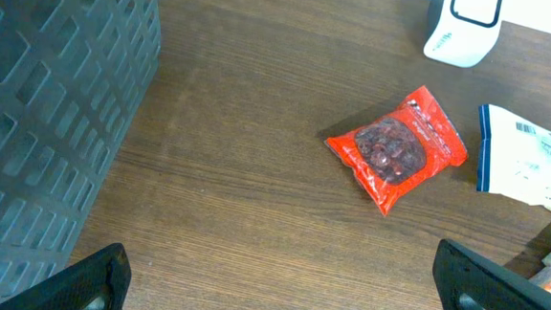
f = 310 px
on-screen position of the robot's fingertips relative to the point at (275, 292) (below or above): above
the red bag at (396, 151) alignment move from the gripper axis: right: 138 mm; down: 98 mm
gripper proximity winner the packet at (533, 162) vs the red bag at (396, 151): the red bag
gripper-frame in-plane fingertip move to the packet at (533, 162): right: 316 mm; down: 114 mm
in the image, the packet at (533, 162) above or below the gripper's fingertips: above
